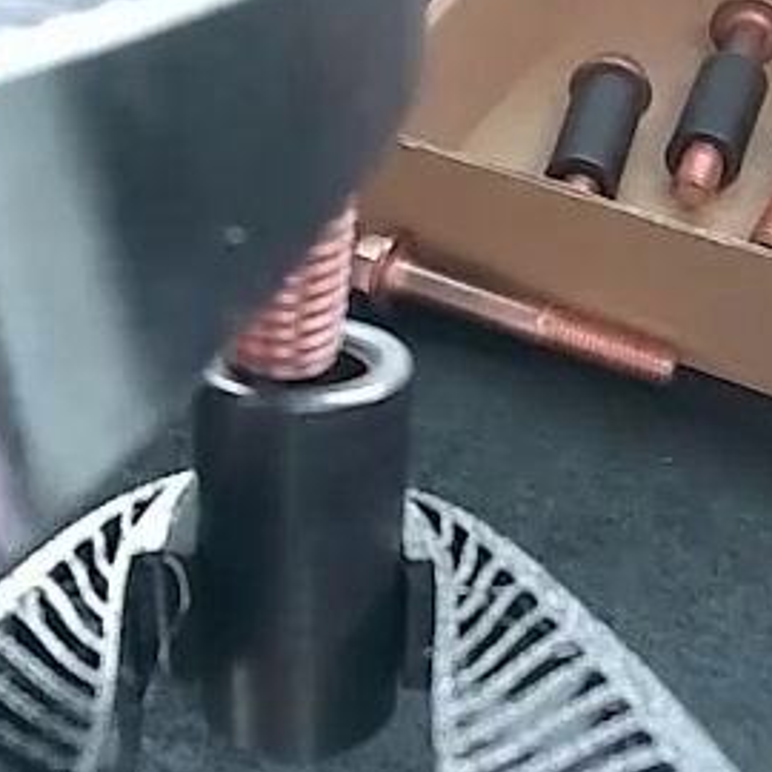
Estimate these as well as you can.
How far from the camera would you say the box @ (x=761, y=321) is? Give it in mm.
Depth: 264 millimeters.

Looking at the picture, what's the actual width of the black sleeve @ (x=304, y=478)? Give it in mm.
I'd say 18 millimeters.

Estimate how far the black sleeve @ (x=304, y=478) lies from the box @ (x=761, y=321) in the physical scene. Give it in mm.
The distance is about 183 millimeters.

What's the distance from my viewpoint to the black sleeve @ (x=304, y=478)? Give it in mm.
Looks like 106 millimeters.

